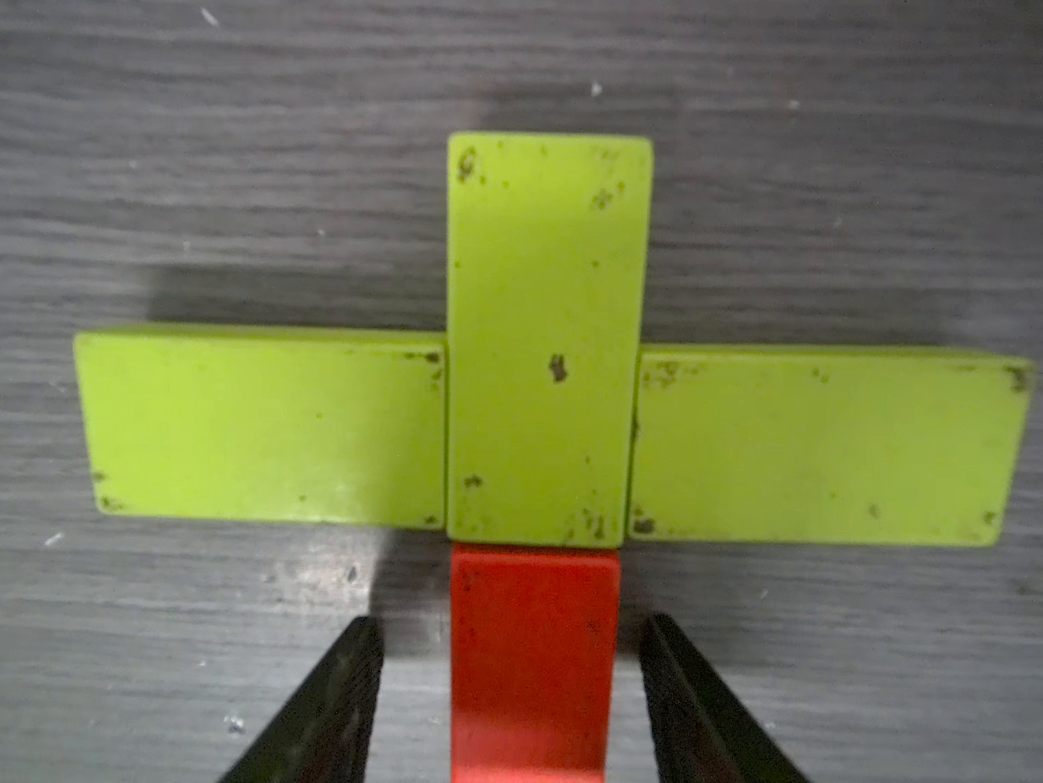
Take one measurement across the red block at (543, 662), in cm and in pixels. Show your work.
Real size ≈ 2.8 cm
Opposite edges: (451, 662), (614, 662)
Size in the image = 614 − 451 = 163 px
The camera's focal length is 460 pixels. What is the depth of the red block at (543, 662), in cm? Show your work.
Depth = focal length × real size / size in the image = 460 × 2.8 / 163 = 7.9 cm
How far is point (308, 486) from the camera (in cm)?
7.5
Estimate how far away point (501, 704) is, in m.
0.08
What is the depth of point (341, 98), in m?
0.07
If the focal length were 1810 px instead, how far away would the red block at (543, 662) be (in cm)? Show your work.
Depth = focal length × real size / size in the image = 1810 × 2.8 / 163 = 31.1 cm
